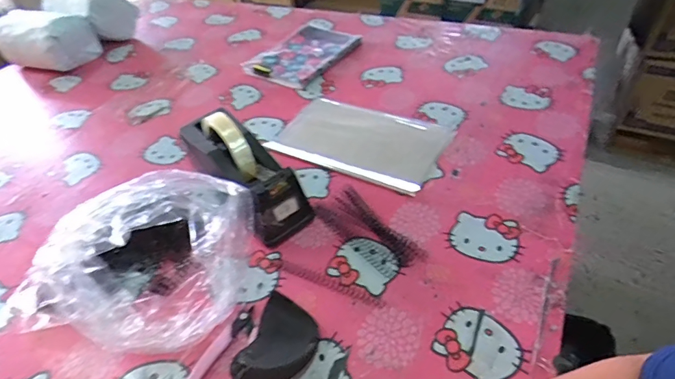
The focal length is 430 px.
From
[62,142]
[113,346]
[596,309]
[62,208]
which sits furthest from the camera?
[596,309]

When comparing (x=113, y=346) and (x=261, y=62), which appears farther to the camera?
(x=261, y=62)

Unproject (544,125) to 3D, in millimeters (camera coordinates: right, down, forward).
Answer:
(314, -97, 656)

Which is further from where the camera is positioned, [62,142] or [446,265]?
[62,142]

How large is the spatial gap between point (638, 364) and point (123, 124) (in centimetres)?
80.9

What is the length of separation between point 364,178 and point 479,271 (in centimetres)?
20.4

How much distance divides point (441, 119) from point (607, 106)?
4.523 feet

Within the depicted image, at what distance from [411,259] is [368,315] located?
0.087 metres

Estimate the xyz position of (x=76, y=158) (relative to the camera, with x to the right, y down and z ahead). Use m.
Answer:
(-0.436, -0.053, 0.722)

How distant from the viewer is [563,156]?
60.8 centimetres

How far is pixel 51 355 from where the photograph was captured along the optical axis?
1.536 feet

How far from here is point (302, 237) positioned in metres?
0.557

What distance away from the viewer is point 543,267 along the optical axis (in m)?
0.493

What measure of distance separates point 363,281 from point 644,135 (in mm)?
1744

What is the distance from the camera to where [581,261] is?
1.393m

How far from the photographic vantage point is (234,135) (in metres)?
0.535

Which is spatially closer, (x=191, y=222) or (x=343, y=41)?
(x=191, y=222)

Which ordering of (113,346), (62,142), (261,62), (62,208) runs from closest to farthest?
1. (113,346)
2. (62,208)
3. (62,142)
4. (261,62)

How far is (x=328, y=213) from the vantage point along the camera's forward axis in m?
0.577

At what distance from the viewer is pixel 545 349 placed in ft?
1.394

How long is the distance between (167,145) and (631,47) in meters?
1.839

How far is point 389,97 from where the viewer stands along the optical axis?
781 millimetres

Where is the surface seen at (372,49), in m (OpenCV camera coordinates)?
(0.075, -0.296, 0.914)
